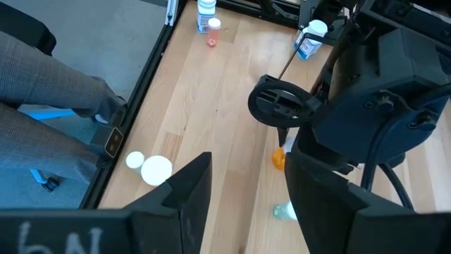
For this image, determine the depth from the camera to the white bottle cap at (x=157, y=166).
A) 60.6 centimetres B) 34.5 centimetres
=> B
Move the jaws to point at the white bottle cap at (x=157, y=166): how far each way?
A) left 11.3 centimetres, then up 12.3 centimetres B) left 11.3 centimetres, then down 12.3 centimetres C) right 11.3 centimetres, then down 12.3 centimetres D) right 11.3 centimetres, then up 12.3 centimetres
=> B
